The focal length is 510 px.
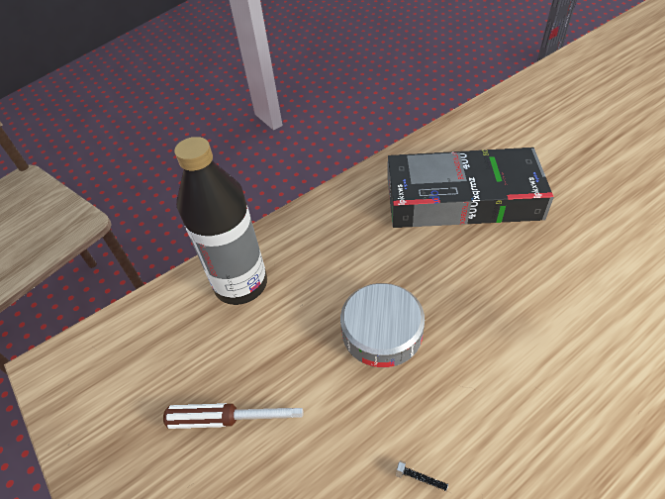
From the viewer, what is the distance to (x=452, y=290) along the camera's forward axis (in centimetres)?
56.2

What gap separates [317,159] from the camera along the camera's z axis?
6.931 feet

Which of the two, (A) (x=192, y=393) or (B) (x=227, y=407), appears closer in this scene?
(B) (x=227, y=407)

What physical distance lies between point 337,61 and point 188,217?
232.4 centimetres

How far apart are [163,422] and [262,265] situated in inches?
7.40

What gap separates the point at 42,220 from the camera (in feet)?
4.37

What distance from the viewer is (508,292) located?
0.56m

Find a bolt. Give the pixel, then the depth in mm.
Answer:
(419,476), 433 mm

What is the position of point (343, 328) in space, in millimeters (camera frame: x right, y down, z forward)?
(12, 79, 504)

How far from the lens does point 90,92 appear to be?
256.9 centimetres

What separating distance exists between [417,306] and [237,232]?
194 millimetres

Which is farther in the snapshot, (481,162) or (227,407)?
(481,162)

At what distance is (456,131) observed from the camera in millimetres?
739

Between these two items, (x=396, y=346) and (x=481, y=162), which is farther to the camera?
(x=481, y=162)

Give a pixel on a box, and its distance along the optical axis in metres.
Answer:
[467,187], 0.605 metres

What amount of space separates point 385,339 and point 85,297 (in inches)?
60.61

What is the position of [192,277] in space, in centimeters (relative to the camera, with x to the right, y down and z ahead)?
(-16.6, 3.3, 60.0)

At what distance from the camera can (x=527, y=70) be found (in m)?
0.82

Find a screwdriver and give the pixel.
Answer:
(220, 415)

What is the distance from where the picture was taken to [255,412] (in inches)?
18.62
